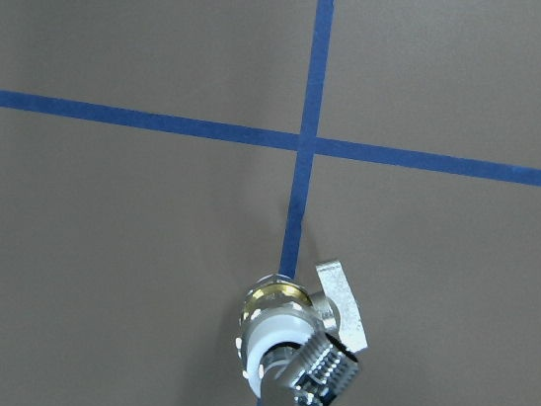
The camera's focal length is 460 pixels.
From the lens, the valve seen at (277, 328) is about 19.5 centimetres away.
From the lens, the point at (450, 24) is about 26.5 centimetres away.
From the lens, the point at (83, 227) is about 27.0 centimetres away.
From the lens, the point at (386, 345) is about 28.2 centimetres away.
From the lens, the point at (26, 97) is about 26.2 centimetres away.
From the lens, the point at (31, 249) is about 27.1 centimetres away.
